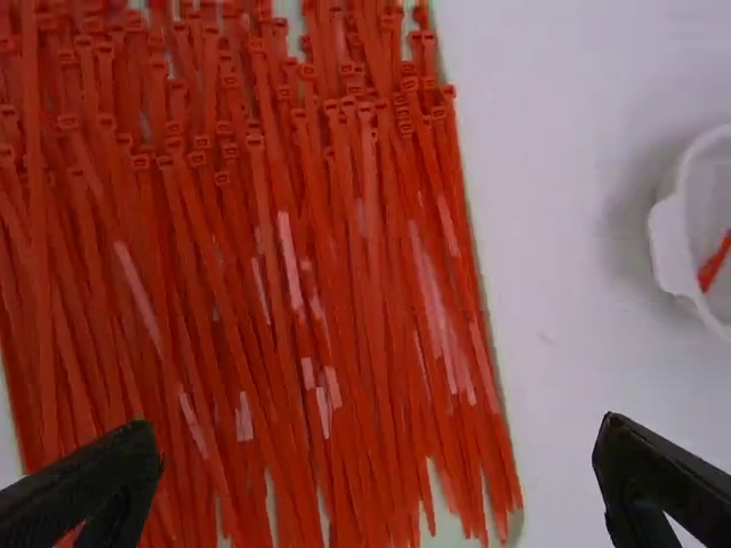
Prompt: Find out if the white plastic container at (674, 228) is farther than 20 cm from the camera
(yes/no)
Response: Yes.

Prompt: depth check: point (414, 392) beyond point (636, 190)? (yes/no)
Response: No.

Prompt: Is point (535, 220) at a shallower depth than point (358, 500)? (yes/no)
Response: No.

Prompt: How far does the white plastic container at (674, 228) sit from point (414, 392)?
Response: 18.7 cm.

